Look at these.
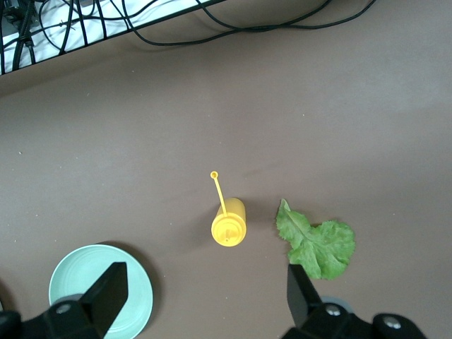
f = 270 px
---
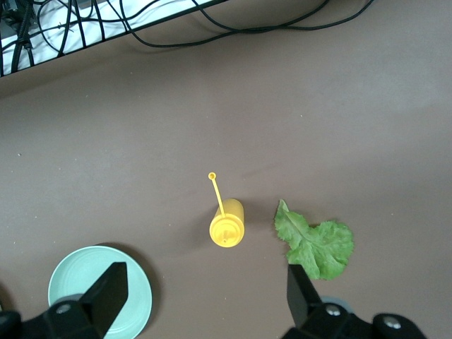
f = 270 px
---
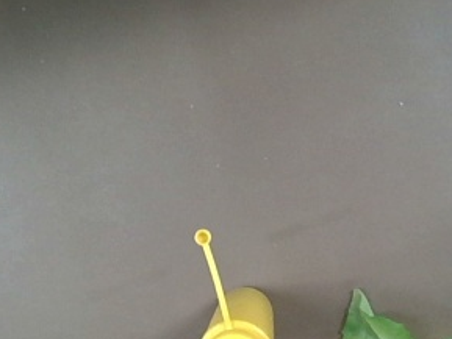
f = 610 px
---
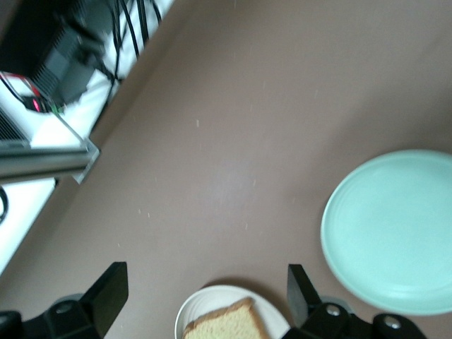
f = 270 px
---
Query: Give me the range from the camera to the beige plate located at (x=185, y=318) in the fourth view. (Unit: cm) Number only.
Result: 44
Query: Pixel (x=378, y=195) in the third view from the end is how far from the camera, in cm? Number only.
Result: 49
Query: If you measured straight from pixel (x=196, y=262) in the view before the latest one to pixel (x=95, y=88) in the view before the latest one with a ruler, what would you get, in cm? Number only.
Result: 17
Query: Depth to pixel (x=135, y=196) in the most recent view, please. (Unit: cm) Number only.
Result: 47
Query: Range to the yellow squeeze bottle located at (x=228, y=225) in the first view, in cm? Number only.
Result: 36
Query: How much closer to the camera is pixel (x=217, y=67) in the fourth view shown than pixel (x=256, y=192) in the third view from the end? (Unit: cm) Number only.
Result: 11
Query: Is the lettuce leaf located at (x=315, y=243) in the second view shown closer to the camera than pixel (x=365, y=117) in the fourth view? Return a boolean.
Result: false
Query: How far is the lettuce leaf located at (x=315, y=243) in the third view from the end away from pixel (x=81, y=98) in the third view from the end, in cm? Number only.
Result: 52
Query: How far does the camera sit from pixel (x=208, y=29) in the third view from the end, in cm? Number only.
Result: 50
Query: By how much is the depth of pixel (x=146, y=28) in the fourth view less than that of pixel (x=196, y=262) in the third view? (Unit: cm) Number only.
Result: 8
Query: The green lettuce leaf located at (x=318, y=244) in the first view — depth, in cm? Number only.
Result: 49
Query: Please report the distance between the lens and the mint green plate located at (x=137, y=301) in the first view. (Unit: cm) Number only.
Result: 52
